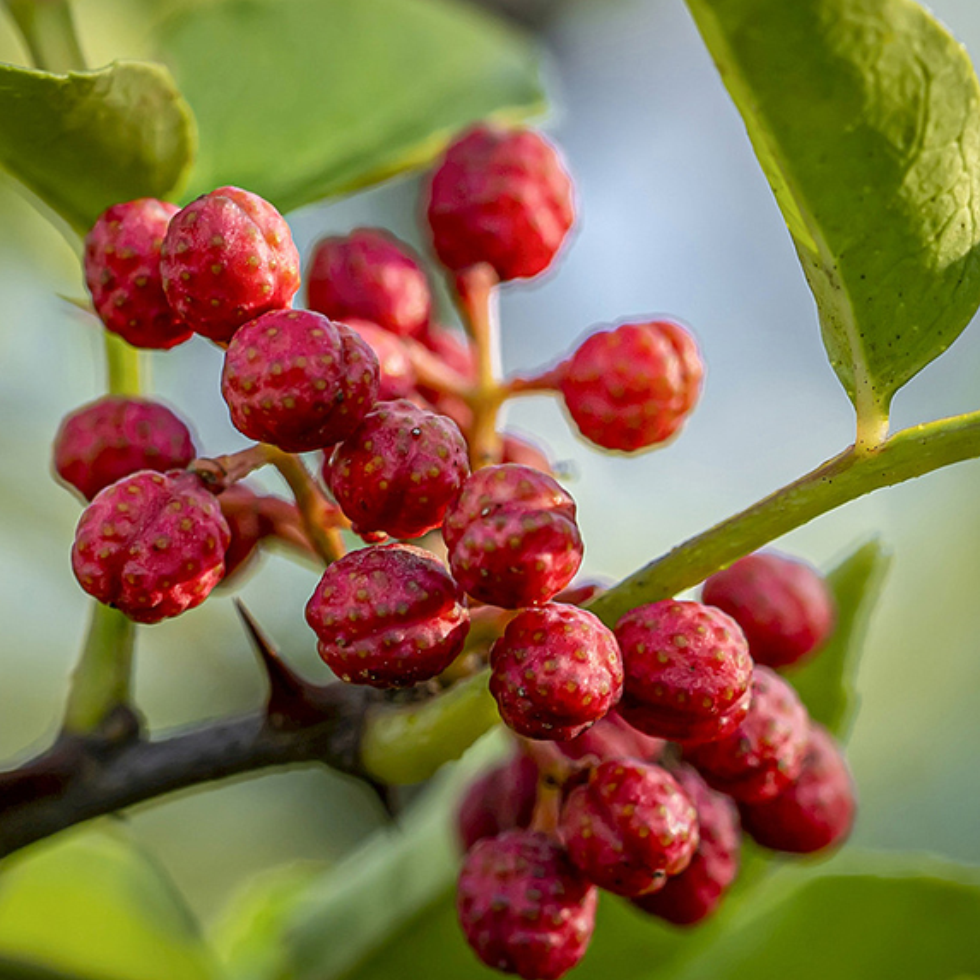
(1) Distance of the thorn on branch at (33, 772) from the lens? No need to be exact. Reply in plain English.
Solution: It's 74 mm away.
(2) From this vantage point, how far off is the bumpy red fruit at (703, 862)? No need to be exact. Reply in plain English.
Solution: Roughly 74 mm.
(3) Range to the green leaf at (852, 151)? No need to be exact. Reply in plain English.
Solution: Estimated at 63 mm.
